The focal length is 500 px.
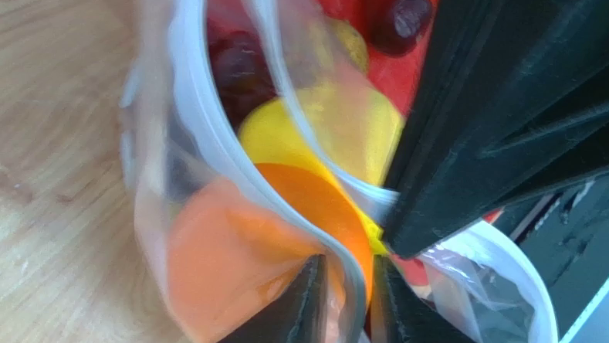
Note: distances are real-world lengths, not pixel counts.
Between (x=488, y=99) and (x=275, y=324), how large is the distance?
60 mm

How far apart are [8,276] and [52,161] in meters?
0.08

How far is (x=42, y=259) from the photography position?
0.34 m

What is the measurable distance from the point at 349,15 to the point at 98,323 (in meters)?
0.29

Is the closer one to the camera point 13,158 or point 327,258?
point 327,258

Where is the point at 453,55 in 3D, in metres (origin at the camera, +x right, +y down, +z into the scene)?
(0.032, -0.025, 0.105)

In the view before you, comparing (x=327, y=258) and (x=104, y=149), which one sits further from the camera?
(x=104, y=149)

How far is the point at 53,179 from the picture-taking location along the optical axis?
1.103 feet

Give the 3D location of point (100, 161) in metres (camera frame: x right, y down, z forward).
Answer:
(-0.133, -0.006, 0.345)

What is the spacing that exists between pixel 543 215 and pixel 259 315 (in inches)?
17.92

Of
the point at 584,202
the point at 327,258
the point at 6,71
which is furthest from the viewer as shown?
the point at 584,202

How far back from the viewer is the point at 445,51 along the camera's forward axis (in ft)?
0.35

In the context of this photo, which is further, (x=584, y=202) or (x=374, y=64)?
(x=584, y=202)

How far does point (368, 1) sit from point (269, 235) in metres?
0.29

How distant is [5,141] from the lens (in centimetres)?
32.7

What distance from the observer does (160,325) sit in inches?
14.14

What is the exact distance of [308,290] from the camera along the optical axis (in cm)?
11.6

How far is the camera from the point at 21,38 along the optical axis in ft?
1.08

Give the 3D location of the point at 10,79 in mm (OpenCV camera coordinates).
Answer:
(-179, -56, 328)

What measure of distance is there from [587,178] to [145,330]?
318mm

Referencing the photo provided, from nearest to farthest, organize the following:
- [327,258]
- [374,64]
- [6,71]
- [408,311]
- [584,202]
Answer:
[408,311]
[327,258]
[6,71]
[374,64]
[584,202]

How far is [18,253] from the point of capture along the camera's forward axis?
1.085 ft

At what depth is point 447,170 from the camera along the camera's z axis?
111 mm
